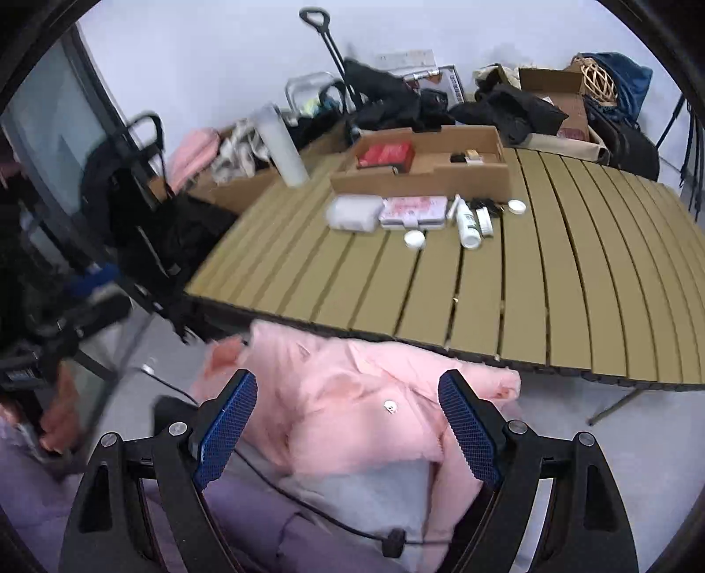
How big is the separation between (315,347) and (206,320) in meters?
0.696

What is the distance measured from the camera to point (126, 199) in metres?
0.727

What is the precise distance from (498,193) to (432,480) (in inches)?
15.91

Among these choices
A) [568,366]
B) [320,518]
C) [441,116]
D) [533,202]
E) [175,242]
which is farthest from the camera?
[175,242]

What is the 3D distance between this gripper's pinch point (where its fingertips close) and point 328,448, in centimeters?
13.3

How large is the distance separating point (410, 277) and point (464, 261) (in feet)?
0.252

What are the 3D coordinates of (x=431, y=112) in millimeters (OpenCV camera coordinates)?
(245, -547, 628)

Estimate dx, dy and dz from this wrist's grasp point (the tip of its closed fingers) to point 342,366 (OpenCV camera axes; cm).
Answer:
(-0.6, 2.6, 12.0)

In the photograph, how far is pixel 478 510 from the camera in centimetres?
17.1

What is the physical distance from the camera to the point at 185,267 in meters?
0.853

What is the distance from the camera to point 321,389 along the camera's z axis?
24.9cm

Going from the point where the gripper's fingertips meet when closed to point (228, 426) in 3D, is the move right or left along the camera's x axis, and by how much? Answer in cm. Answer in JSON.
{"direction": "left", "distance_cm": 4.2}

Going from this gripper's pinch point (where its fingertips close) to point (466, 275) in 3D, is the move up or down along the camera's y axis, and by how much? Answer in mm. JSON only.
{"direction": "up", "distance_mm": 66}

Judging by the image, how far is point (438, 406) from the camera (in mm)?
235

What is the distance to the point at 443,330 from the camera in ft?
0.941

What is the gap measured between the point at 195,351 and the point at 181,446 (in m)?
1.282

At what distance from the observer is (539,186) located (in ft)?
1.250

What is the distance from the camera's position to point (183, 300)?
2.772ft

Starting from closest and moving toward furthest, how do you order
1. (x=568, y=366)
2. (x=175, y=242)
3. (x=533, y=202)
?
(x=568, y=366), (x=533, y=202), (x=175, y=242)

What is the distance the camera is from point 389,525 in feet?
0.562

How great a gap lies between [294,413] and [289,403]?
1.4 cm

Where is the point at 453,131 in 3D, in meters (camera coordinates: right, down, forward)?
(0.229, -0.363, 0.473)

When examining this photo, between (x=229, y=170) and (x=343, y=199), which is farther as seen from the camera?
(x=229, y=170)

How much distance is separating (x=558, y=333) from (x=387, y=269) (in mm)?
239

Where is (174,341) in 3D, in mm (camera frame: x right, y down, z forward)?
(-945, 232, 1249)

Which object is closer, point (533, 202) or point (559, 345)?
point (559, 345)
